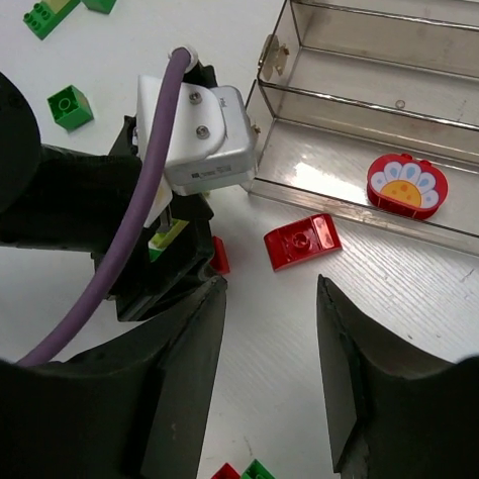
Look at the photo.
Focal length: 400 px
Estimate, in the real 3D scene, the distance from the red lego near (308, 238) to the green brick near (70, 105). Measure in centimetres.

Around 28.8 cm, point to point.

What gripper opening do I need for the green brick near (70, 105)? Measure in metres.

It measures about 0.037 m.

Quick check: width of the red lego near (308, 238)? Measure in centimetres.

3.4 cm wide.

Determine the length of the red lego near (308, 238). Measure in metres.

Estimated 0.060 m.

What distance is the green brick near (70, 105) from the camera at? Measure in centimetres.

Depth: 40.5 cm.

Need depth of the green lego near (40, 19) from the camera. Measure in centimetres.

44.9 cm from the camera.

